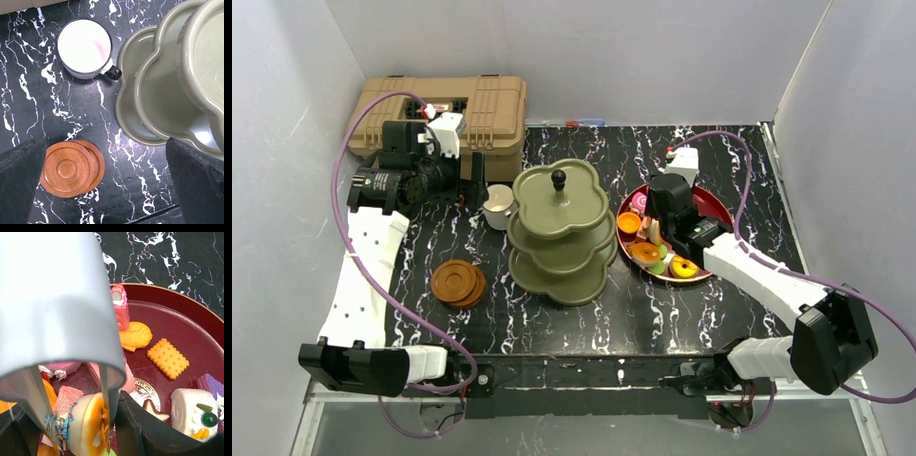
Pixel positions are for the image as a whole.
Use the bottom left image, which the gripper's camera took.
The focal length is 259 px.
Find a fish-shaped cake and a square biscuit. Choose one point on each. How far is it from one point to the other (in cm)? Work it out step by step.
Fish-shaped cake: at (134, 336), depth ≈ 31.1 cm
Square biscuit: at (168, 357), depth ≈ 31.5 cm
Gap across the image ≈ 4.8 cm
Depth gap = 31.5 - 31.1 = 0.4 cm
Total distance = sqrt(gap across the image^2 + depth gap^2) = sqrt(4.8^2 + 0.4^2) = 4.8 cm
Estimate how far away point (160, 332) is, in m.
0.332
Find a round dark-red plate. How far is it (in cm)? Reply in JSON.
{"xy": [219, 357], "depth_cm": 32.5}
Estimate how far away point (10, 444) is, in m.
0.087
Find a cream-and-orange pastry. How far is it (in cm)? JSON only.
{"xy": [92, 429], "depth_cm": 14.8}
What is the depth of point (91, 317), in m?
0.080
